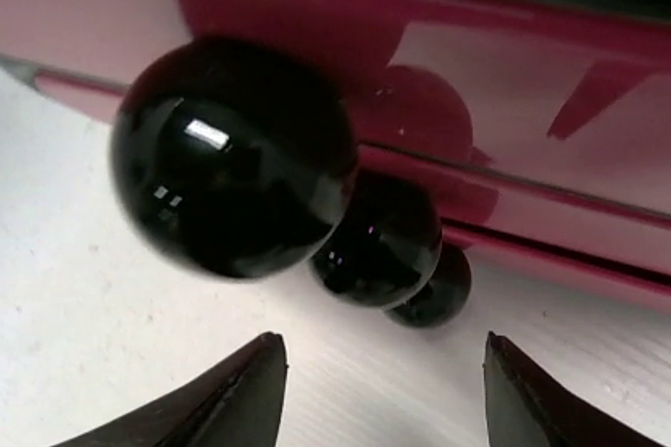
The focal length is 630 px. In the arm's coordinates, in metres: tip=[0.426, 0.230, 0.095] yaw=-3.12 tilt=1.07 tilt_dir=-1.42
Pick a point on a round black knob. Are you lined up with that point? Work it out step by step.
Round black knob: at (233, 137)
Spot straight below the gripper: (444, 362)
Gap right in the image ≈ 0.001 m
Gap up in the image ≈ 0.023 m
Image right, in the arm's axes = (cos(yaw), sin(yaw)) = (cos(-3.12), sin(-3.12)) = (-1.000, -0.022)
Image up, in the arm's axes = (-sin(yaw), cos(yaw)) = (0.022, -1.000)
Move = gap right · image right + gap up · image up = 0.001 · (-1.000, -0.022) + 0.023 · (0.022, -1.000) = (0.000, -0.023) m
New position = tip + move = (0.426, 0.230) + (0.000, -0.023) = (0.426, 0.207) m
Distance to move = √(0.000² + (-0.023)²) = 0.023 m
Lined up (within 0.02 m)? 0.023 ≥ 0.02, so no
